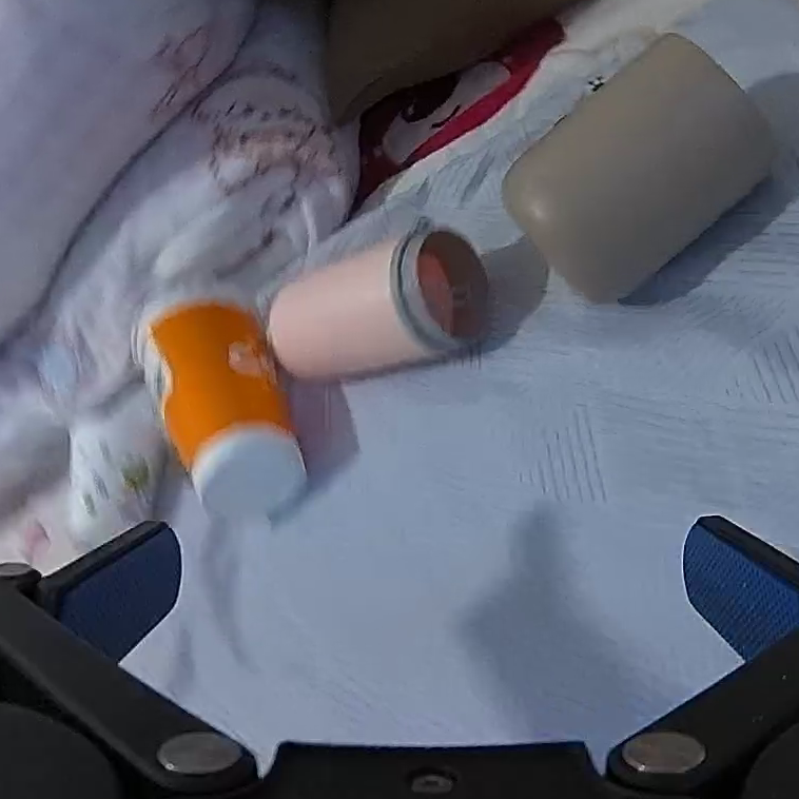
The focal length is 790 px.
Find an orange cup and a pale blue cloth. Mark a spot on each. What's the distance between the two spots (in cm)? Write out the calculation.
Orange cup: pixel (222, 404), depth ≈ 40.1 cm
Pale blue cloth: pixel (749, 420), depth ≈ 27.1 cm
Gap across the image ≈ 22.4 cm
Depth gap = 40.1 − 27.1 = 13.0 cm
Distance = √(gap across the image² + depth gap²) = √(22.4² + 13.0²) = 25.9 cm
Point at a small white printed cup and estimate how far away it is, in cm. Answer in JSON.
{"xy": [106, 472], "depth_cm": 47.5}
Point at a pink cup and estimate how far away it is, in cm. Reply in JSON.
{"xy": [375, 309], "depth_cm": 36.5}
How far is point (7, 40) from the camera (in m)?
0.390
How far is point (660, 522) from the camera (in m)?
0.275
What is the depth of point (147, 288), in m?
0.516
